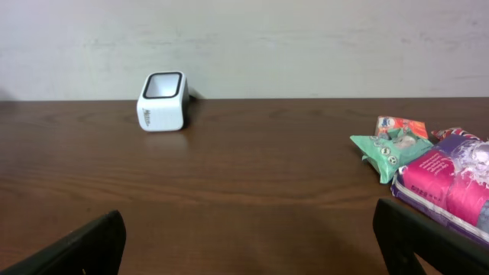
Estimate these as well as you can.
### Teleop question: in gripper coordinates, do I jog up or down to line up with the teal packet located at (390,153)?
Move down.

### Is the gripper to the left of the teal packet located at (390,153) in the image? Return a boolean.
true

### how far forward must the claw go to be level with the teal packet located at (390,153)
Estimated 0.228 meters.

